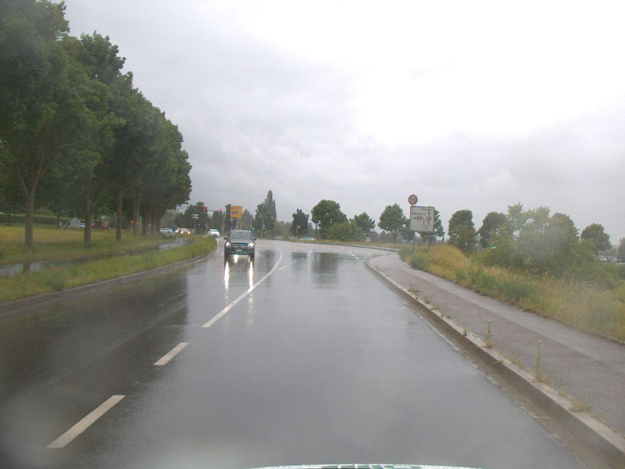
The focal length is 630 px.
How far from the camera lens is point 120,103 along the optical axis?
118ft

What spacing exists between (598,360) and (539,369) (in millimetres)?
1300

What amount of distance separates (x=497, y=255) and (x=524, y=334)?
18384 mm

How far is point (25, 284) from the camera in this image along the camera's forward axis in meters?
13.9

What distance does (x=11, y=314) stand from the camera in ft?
39.2

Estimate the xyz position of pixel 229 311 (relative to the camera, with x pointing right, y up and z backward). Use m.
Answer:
(-1.68, -1.49, -12.90)

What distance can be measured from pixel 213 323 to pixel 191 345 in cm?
213

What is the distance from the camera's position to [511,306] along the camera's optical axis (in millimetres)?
12876

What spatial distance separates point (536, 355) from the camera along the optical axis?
7402 millimetres

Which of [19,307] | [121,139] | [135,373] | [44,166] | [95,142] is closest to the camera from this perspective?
[135,373]

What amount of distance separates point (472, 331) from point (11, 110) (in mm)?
16609

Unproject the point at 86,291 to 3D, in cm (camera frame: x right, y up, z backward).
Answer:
(-557, -135, -1583)

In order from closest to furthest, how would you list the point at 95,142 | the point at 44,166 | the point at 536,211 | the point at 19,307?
1. the point at 19,307
2. the point at 536,211
3. the point at 95,142
4. the point at 44,166

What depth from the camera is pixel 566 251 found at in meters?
28.2

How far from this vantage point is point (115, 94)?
35849 mm

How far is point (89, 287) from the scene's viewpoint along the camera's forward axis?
16.3 meters

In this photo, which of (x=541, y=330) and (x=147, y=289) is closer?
(x=541, y=330)

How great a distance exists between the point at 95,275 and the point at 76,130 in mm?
12645

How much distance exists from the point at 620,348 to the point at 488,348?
166 cm

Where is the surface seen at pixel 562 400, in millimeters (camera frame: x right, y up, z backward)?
(2167, -1370, -5388)

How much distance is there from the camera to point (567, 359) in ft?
23.9

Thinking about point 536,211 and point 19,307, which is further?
point 536,211

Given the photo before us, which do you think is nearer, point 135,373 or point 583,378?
point 583,378
